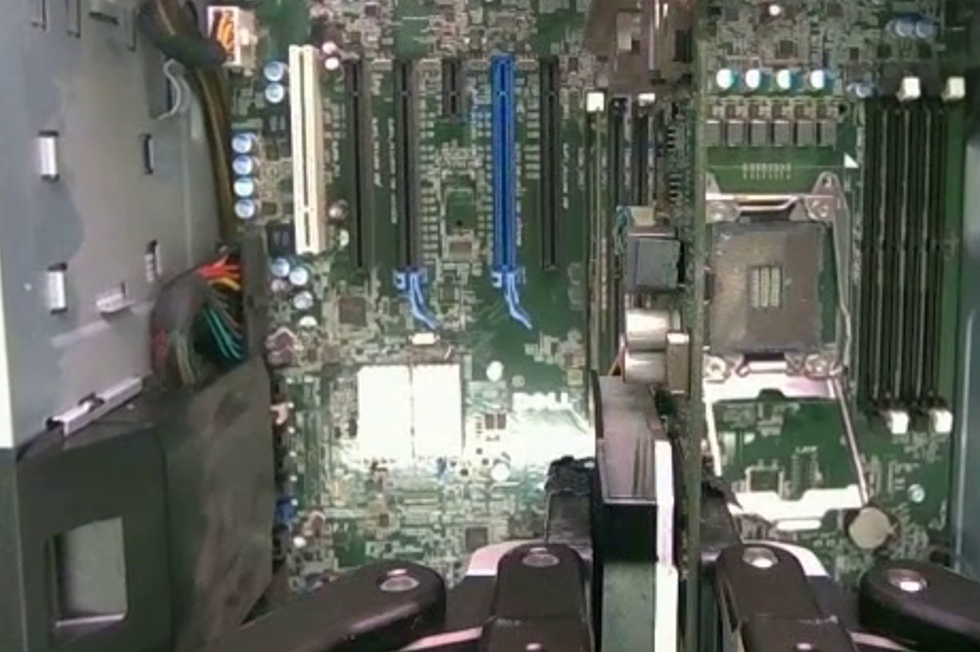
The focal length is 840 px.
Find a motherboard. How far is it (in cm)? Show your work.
Position in the image: (451, 183)
Opposite edges: (271, 273), (956, 235)
Span in pixels = √((956 - 271)² + (273 - 235)²) = 686 px
Actual span ≈ 30.2 cm
Distance = focal length × actual span / span in pixels = 840 × 30.2 / 686 = 37.0 cm
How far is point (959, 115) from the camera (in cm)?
36.9
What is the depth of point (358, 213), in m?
0.358
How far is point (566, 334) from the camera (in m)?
0.371
